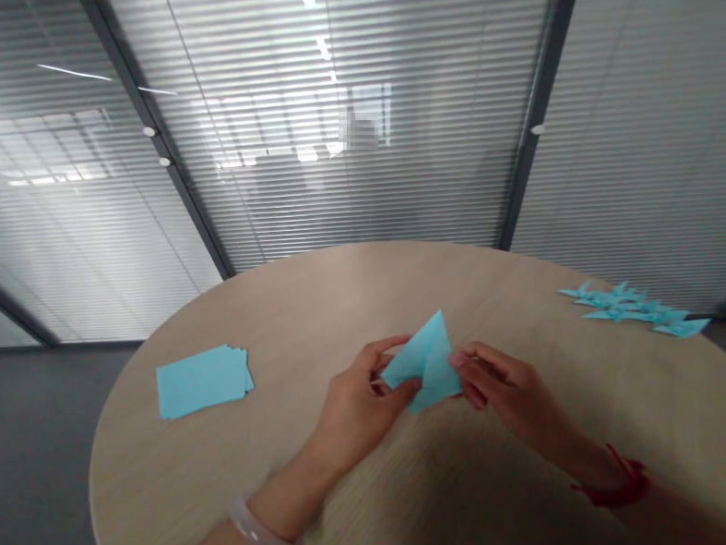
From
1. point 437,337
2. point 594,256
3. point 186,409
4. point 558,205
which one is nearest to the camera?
point 437,337

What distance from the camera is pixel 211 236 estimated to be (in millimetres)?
1035

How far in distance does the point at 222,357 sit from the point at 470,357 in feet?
1.17

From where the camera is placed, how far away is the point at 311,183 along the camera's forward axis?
2.13 m

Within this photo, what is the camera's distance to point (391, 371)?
0.951 feet

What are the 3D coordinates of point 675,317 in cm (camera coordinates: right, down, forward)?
(46.0, 8.9, 45.9)

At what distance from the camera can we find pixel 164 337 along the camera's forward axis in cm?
50.2

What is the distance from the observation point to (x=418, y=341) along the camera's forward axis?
0.29m

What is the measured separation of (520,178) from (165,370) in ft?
3.73

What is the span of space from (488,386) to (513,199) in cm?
98.0

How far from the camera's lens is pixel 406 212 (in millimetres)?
1755

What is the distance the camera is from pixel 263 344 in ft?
1.55

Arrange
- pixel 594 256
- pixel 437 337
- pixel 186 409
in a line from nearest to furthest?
pixel 437 337 < pixel 186 409 < pixel 594 256

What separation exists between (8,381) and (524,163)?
2.25 m

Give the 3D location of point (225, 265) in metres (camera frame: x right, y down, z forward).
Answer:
(-0.553, -0.039, 1.155)

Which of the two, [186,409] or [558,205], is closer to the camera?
[186,409]

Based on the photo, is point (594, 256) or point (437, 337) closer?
point (437, 337)

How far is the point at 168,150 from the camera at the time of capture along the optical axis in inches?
33.36

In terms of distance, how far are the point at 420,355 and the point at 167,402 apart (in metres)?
0.34

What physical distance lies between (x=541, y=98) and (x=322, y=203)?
54.94 inches

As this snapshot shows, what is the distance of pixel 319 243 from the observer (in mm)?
1882

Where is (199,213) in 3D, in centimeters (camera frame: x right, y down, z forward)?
(-56.3, -26.6, 97.9)
